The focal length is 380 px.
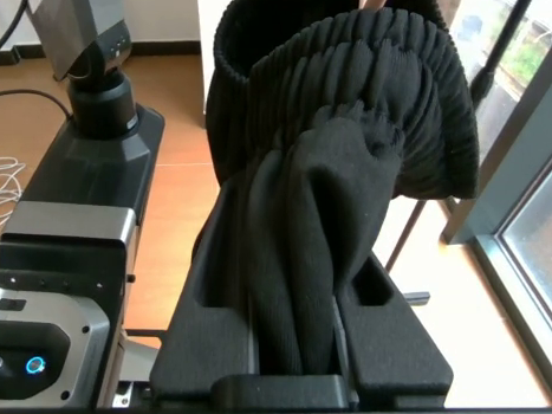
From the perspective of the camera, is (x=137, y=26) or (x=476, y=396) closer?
(x=476, y=396)

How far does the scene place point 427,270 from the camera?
52.95 inches

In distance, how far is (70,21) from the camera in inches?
15.54

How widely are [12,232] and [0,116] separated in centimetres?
202.0

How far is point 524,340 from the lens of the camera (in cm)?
118.3

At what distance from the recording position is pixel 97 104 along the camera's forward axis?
1.562 feet

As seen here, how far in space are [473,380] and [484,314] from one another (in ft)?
0.757

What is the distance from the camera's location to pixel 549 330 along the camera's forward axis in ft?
3.830

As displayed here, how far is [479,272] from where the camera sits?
1345 mm

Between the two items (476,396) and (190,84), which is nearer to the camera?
(476,396)

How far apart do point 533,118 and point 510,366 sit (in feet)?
2.287

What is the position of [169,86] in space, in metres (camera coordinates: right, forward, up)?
(-0.623, 2.150, 0.694)

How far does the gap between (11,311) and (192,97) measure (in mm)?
1865

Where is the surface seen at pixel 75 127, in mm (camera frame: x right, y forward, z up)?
(-286, 514, 113)

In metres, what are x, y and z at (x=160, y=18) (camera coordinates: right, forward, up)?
(-0.691, 2.184, 1.116)

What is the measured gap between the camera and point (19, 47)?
7.287ft

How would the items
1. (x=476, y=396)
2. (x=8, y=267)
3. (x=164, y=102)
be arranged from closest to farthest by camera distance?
(x=8, y=267) → (x=476, y=396) → (x=164, y=102)

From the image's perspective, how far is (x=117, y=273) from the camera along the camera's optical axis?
421 millimetres

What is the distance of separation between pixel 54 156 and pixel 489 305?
4.268 feet

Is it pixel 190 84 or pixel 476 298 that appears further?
pixel 190 84

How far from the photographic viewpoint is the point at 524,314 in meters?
1.192

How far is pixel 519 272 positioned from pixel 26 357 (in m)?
1.391

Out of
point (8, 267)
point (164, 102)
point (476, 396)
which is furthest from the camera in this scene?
point (164, 102)
